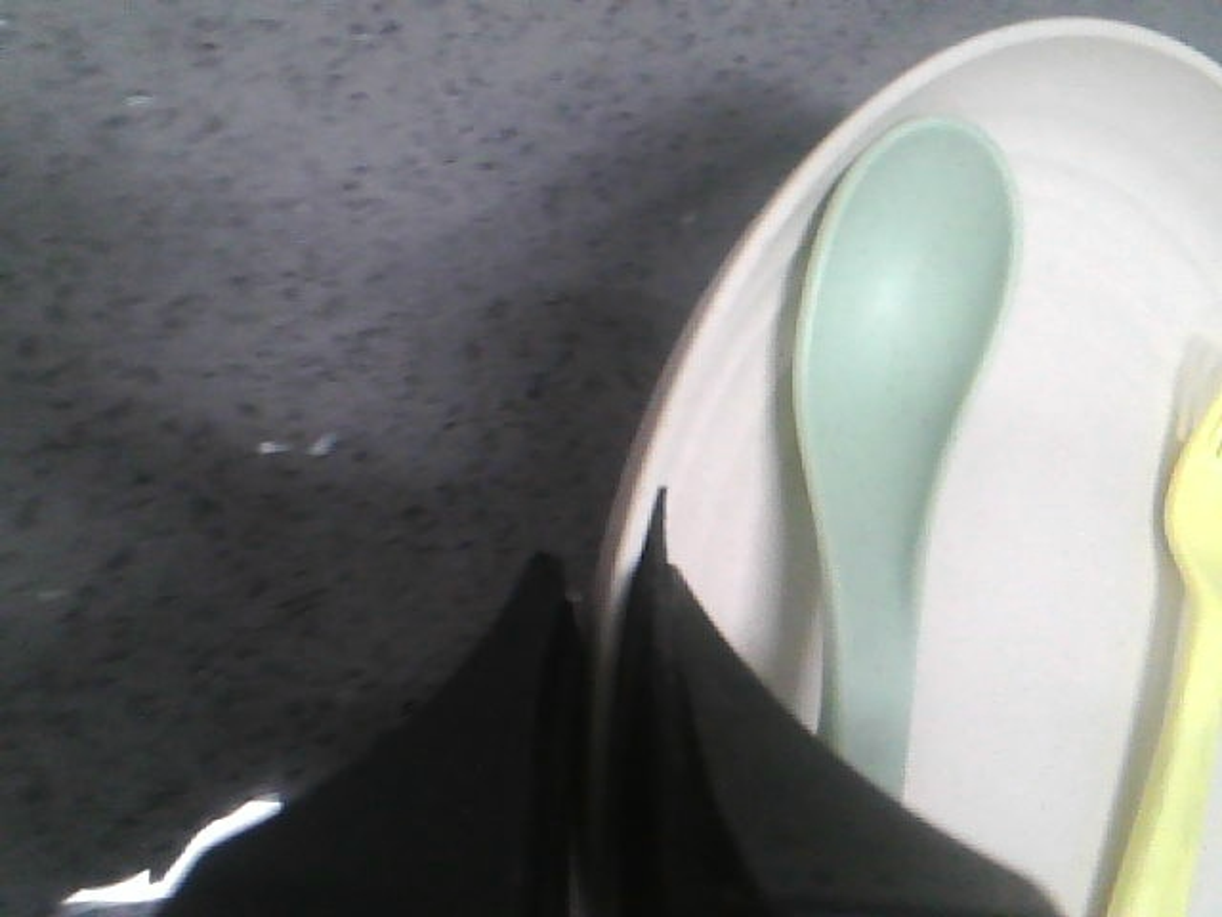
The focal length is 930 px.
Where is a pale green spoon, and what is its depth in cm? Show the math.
Position in the image: (919, 230)
Edges: (824, 669), (942, 120)
Apparent span = sqrt((942 - 824)^2 + (669 - 120)^2) = 562 px
Actual span ≈ 10.4 cm
Distance = focal length * actual span / apparent span = 930 * 10.4 / 562 = 17.2 cm
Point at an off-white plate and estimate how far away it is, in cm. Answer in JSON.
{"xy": [1051, 600], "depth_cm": 20.1}
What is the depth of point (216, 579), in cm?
15.6
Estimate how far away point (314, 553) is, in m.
0.164
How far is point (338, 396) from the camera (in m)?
0.171
